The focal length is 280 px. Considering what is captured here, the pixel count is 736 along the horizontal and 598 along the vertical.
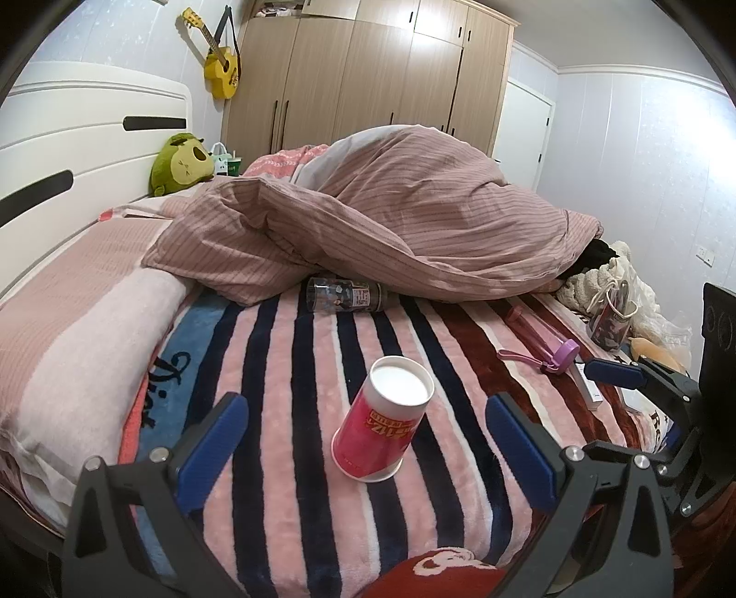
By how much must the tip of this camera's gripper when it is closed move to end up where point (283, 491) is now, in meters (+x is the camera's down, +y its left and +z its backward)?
(0.145, 0.082, -0.099)

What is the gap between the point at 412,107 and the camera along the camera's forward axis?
5.619ft

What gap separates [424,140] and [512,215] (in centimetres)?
26.1

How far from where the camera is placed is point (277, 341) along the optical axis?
411 mm

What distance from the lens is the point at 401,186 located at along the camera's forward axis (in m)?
0.545

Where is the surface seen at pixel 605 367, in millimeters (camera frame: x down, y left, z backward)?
(46, -189, -160)

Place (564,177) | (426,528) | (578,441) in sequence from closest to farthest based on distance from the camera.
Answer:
(426,528) < (578,441) < (564,177)

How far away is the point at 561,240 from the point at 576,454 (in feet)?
2.638

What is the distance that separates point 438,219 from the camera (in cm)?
55.4

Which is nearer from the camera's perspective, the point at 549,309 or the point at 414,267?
the point at 414,267

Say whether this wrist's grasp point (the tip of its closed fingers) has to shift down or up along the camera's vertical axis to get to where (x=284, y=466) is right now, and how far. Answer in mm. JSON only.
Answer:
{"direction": "down", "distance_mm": 127}

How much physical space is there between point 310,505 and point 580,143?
3.377m

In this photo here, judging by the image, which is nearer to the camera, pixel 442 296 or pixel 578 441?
pixel 578 441

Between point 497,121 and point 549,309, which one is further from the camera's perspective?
point 497,121

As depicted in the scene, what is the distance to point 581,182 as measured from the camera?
198.6 cm

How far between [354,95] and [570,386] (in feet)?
7.069

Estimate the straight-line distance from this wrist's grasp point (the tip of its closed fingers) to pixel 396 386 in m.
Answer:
0.095

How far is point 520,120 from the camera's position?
2201 mm

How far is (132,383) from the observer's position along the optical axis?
9.02 inches

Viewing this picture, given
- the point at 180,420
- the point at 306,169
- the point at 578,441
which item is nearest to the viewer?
the point at 180,420

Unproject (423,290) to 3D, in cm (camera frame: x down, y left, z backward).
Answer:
(-3.6, -10.6, -51.2)

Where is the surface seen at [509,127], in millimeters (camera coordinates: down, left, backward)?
(-1955, -1530, -2255)

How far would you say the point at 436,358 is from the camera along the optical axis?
1.436 ft

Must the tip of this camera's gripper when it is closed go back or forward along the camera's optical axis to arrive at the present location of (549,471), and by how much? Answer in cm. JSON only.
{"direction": "back", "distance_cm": 7.1}

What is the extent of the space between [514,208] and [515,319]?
0.846 ft

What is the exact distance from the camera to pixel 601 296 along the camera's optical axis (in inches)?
22.65

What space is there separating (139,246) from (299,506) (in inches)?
22.34
